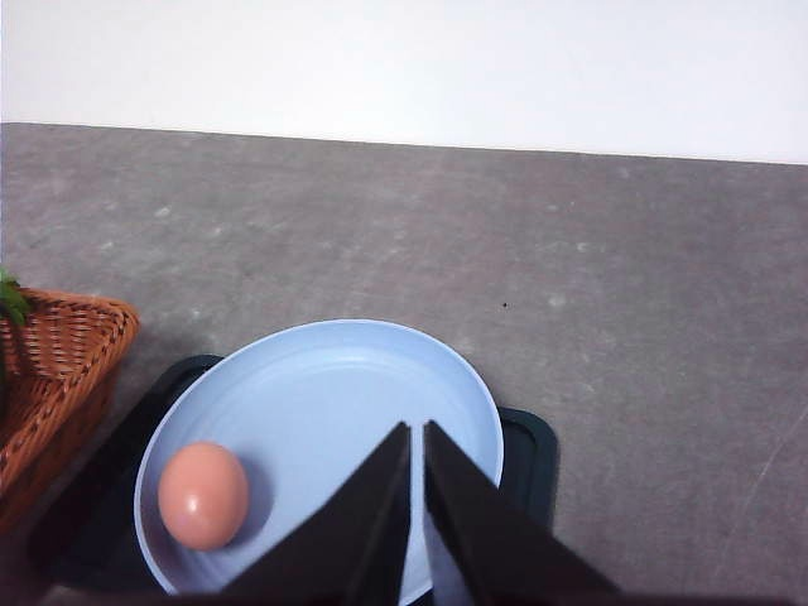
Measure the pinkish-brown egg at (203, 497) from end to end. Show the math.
True span ~ 5.3 cm
Endpoints: (203, 442), (203, 549)
Span in the image = 549 - 442 = 107 px
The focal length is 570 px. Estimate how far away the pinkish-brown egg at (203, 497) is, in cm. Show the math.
Distance from the camera = focal length * true span / span in the image = 570 * 5.3 / 107 = 28.2 cm
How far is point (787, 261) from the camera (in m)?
0.47
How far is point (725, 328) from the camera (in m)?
0.42
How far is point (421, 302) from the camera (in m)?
0.46
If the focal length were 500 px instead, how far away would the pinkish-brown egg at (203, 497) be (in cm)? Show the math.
Distance from the camera = focal length * true span / span in the image = 500 * 5.3 / 107 = 24.8 cm
